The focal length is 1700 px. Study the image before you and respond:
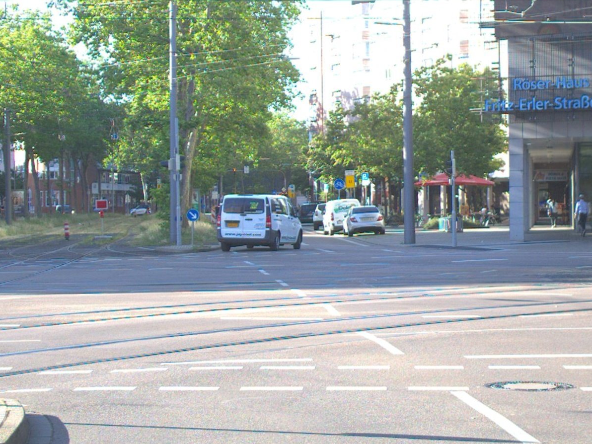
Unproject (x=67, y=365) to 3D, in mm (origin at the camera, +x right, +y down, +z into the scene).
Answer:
(-2290, 1429, 17100)

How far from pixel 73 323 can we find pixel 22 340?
289 centimetres

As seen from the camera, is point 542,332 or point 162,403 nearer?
point 162,403

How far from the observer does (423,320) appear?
2260 centimetres

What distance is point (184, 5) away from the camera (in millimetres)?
73243

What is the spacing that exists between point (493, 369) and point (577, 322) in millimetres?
5945

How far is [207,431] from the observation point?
11.6 m

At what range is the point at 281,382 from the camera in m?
14.9

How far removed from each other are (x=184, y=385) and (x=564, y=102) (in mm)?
49626

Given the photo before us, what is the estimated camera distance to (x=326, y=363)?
1658cm

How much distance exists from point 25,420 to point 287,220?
1724 inches

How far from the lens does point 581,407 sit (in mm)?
12994

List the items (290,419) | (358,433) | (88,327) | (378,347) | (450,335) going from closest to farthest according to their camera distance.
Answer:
(358,433)
(290,419)
(378,347)
(450,335)
(88,327)

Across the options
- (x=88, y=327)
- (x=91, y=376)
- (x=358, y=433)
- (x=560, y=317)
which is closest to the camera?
(x=358, y=433)

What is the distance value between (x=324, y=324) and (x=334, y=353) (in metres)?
4.40

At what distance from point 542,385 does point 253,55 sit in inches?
2479

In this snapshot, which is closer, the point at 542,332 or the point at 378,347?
the point at 378,347

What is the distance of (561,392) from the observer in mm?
14054

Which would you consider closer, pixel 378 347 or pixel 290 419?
pixel 290 419

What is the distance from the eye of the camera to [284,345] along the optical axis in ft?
62.1

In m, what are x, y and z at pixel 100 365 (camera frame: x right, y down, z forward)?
(-1.94, 1.42, 16.95)

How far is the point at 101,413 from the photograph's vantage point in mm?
12557

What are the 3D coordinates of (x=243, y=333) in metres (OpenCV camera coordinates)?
(-0.64, 1.35, 20.66)
